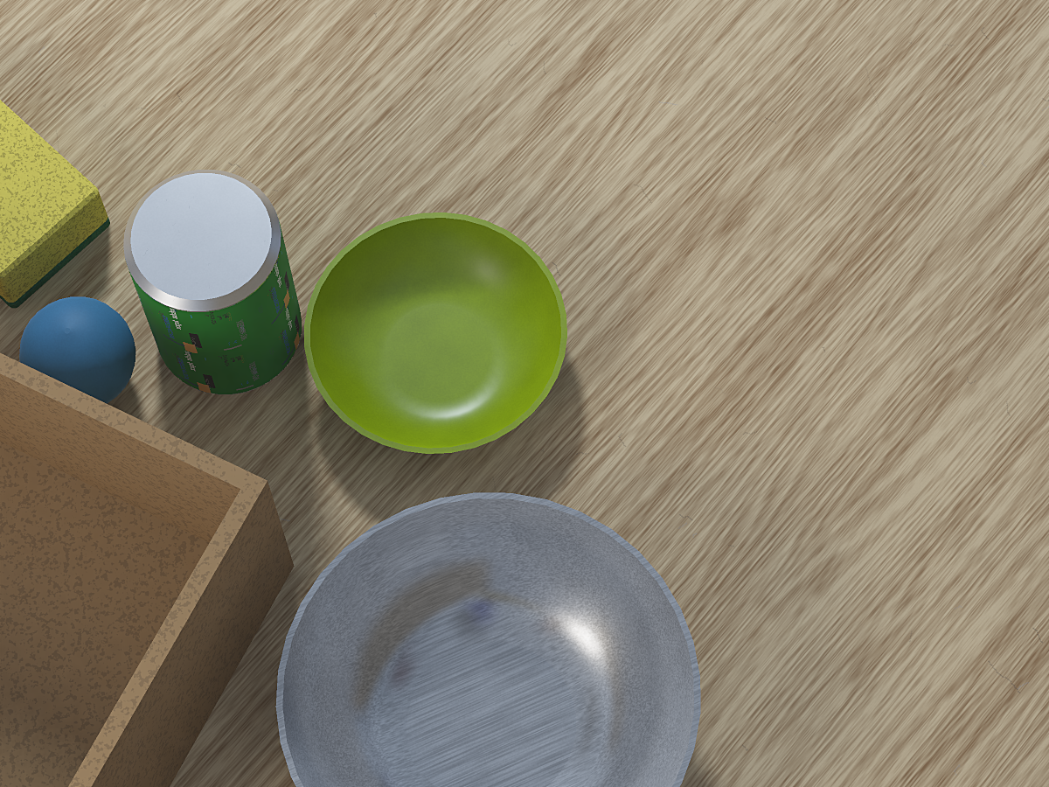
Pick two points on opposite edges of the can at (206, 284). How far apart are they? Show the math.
Physical size ≈ 7.2 cm
Edges: (142, 306), (287, 258)
Size in pixels = sqrt((287 - 142)^2 + (306 - 258)^2) = 153 px
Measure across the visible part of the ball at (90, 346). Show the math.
Physical size ≈ 5.4 cm
Edges: (32, 318), (133, 367)
Size in pixels = sqrt((133 - 32)^2 + (367 - 318)^2) = 112 px
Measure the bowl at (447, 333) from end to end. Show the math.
Physical size ≈ 13.0 cm
Edges: (304, 333), (566, 333)
Size in pixels = 566 - 304 = 262 px
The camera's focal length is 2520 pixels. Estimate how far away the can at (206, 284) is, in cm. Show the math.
Depth = focal length * physical size / size in pixels = 2520 * 7.2 / 153 = 118.6 cm
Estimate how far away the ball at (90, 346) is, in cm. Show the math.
Depth = focal length * physical size / size in pixels = 2520 * 5.4 / 112 = 121.5 cm
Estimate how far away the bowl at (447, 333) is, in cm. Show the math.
Depth = focal length * physical size / size in pixels = 2520 * 13.0 / 262 = 125.0 cm
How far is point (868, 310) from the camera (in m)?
1.281
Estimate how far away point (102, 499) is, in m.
1.245
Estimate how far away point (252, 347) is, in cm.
122.2
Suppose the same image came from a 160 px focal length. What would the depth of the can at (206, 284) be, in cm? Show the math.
Depth = focal length * physical size / size in pixels = 160 * 7.2 / 153 = 7.5 cm
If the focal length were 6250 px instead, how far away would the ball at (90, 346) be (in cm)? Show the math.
Depth = focal length * physical size / size in pixels = 6250 * 5.4 / 112 = 301.3 cm
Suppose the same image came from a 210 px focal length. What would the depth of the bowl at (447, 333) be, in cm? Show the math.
Depth = focal length * physical size / size in pixels = 210 * 13.0 / 262 = 10.4 cm
